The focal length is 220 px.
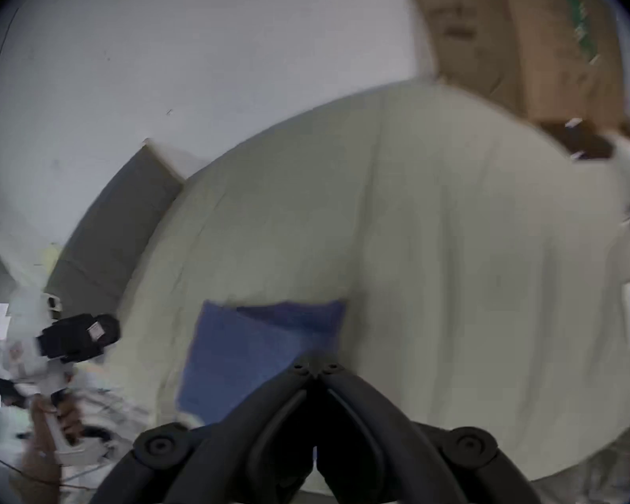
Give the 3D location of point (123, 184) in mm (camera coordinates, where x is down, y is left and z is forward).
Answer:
(-350, 949, 821)

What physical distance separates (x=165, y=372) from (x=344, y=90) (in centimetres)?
115.2

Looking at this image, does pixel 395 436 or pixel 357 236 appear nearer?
pixel 395 436

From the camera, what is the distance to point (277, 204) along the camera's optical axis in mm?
480

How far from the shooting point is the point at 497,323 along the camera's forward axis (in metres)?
0.17

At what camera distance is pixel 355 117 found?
61.4cm

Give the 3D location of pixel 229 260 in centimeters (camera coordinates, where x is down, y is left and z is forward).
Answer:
(1.7, 17.6, 43.9)

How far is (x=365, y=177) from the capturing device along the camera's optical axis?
15.81 inches

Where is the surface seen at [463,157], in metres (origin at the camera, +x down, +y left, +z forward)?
(-0.172, -0.267, 0.326)

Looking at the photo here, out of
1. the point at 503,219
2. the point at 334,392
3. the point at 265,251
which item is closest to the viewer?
the point at 334,392

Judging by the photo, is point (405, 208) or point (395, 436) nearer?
point (395, 436)

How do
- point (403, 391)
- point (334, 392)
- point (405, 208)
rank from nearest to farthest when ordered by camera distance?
1. point (334, 392)
2. point (403, 391)
3. point (405, 208)

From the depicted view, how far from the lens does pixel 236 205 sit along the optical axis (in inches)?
22.95

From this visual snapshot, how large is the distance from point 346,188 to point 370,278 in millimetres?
201

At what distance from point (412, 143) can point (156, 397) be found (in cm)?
75.3

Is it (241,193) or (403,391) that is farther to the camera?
(241,193)

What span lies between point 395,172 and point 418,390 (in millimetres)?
345

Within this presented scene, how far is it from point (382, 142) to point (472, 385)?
0.48 metres

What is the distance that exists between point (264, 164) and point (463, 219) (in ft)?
1.93

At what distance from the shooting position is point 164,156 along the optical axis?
1088 millimetres

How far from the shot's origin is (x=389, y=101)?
60.6 cm

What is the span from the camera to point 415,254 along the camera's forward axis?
26.5cm

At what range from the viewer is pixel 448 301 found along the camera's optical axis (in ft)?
0.69
